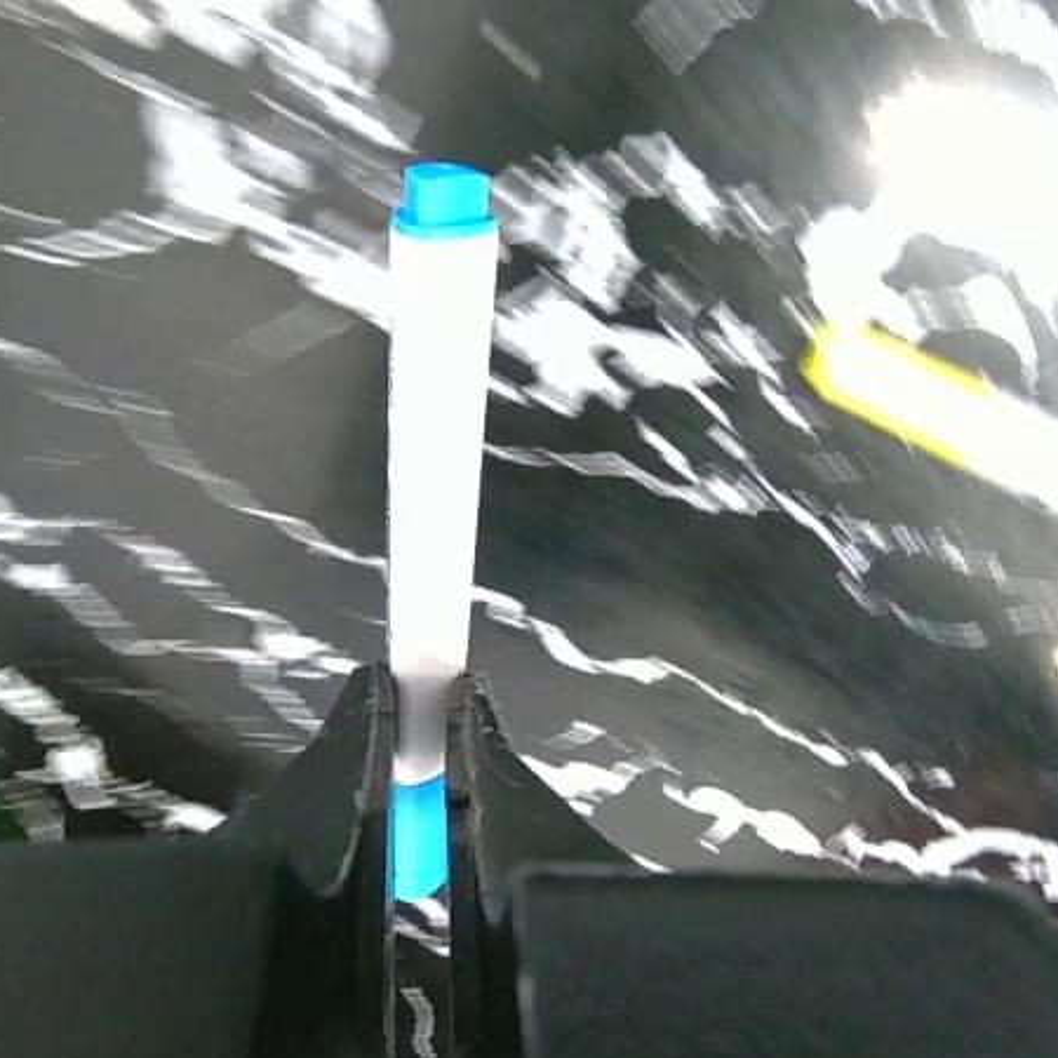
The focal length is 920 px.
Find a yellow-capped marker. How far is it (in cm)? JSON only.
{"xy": [911, 393], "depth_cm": 17.0}
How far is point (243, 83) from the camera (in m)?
0.18
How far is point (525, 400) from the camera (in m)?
0.19
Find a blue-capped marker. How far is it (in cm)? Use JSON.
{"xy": [445, 233], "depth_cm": 10.1}
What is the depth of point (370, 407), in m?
0.20
